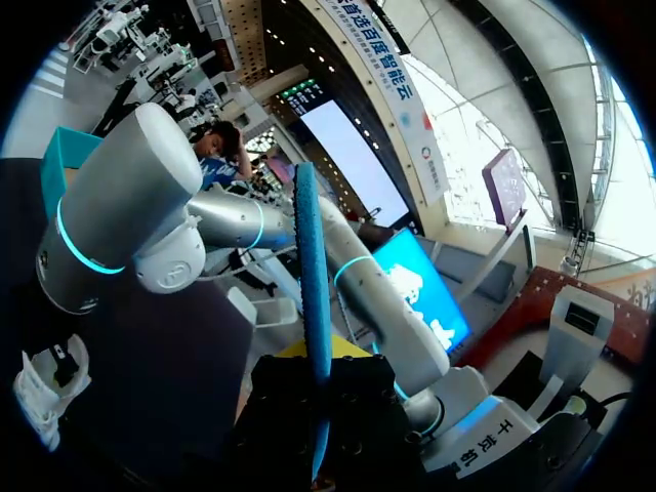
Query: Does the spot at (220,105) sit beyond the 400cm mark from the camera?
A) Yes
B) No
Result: A
